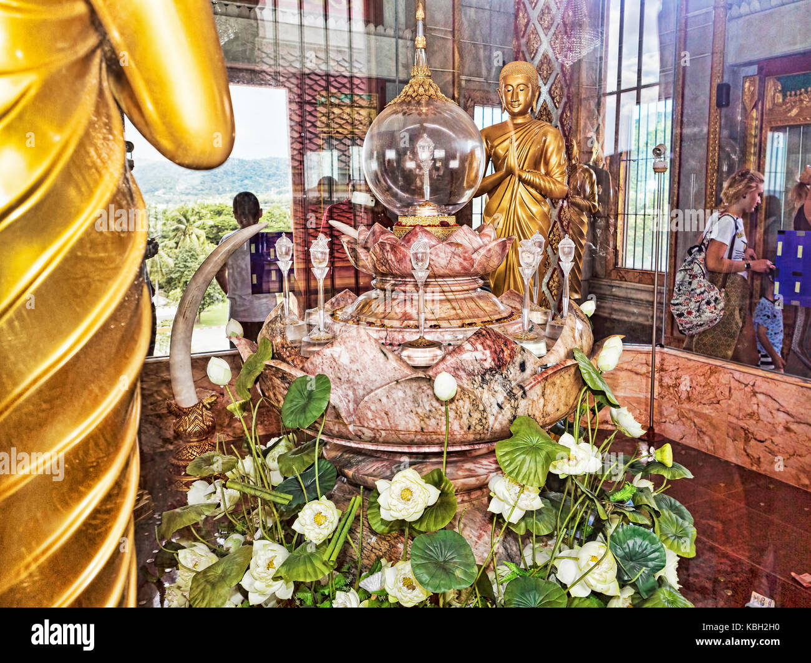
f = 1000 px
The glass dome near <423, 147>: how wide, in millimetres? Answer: Roughly 397 mm.
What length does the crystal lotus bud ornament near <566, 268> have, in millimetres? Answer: Probably 278 mm.
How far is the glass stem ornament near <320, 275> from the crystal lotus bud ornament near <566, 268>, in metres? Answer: About 0.818 m apart.
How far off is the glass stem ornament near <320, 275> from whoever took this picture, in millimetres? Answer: Roughly 3290 mm from the viewpoint.
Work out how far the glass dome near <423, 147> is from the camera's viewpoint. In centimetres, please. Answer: About 321.4 cm from the camera.
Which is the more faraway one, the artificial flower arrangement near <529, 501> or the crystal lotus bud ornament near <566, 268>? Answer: I'd go with the crystal lotus bud ornament.
